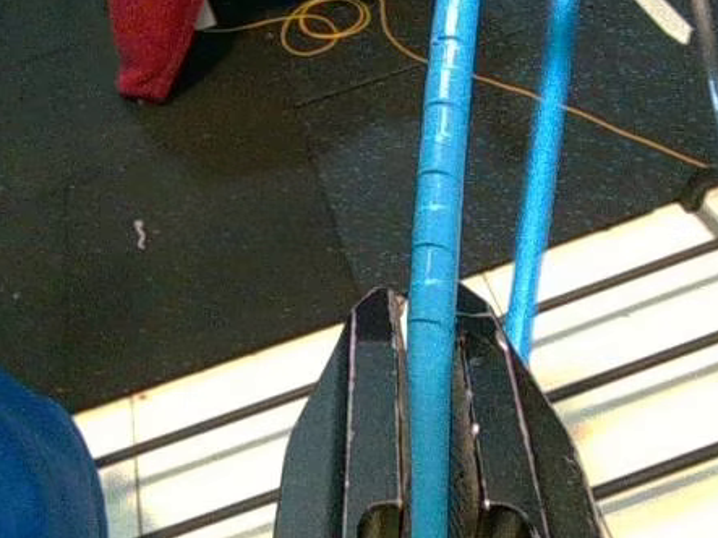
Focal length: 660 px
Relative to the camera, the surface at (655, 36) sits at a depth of 1123 mm.
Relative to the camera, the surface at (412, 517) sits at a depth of 75 mm.
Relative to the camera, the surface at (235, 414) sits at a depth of 803 mm.
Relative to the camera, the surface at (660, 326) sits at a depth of 877 mm.
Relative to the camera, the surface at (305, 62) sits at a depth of 1273 mm.
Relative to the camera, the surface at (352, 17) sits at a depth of 1323 mm.
